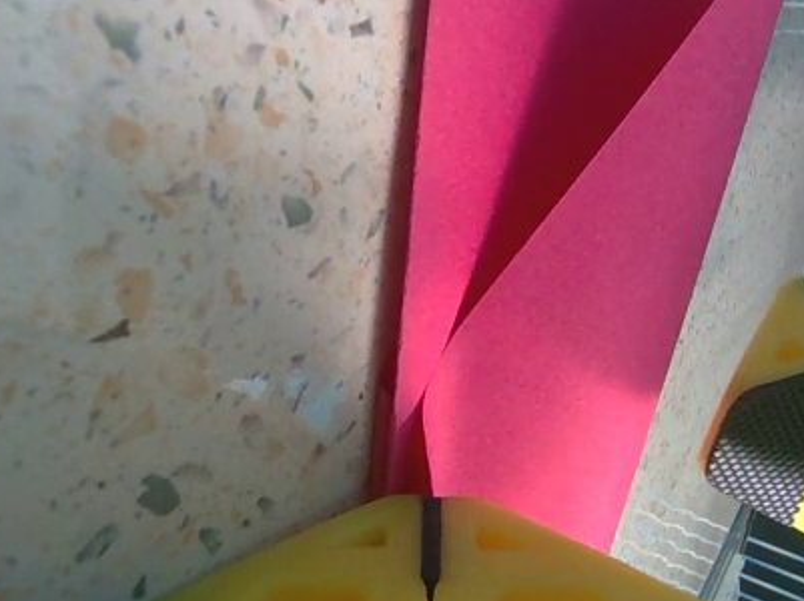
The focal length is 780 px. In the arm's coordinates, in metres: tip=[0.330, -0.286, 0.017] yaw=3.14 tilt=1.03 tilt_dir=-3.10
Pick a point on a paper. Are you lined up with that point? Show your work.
Paper: pixel (604, 15)
Going straight down, the gripper lands at: (378, 514)
Error right in the image ≈ 0.047 m
Error up in the image ≈ 0.055 m
Image right, in the arm's axes = (cos(yaw), sin(yaw)) = (cos(3.14), sin(3.14)) = (-1.000, 0.002)
Image up, in the arm's axes = (-sin(yaw), cos(yaw)) = (-0.002, -1.000)
Move = error right · image right + error up · image up = 0.047 · (-1.000, 0.002) + 0.055 · (-0.002, -1.000) = (-0.047, -0.055) m
Goal = tip + move = (0.330, -0.286) + (-0.047, -0.055) = (0.283, -0.341) m
Distance to move = √((-0.047)² + (-0.055)²) = 0.072 m
Lined up (within 0.02 m)? 0.072 ≥ 0.02, so no
